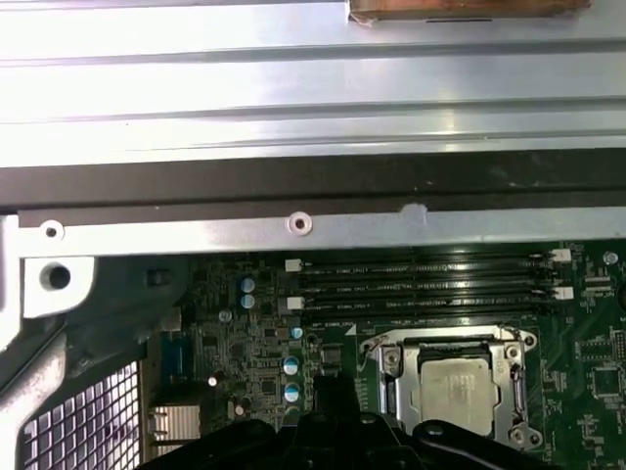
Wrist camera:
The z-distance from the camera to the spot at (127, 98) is 25.4 cm.
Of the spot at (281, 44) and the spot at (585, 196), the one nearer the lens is the spot at (585, 196).
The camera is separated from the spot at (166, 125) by 25.6 cm.
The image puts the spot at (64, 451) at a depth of 12.9 cm.
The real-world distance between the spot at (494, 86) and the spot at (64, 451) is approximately 29.7 cm.
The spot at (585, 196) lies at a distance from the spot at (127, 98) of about 26.4 cm.
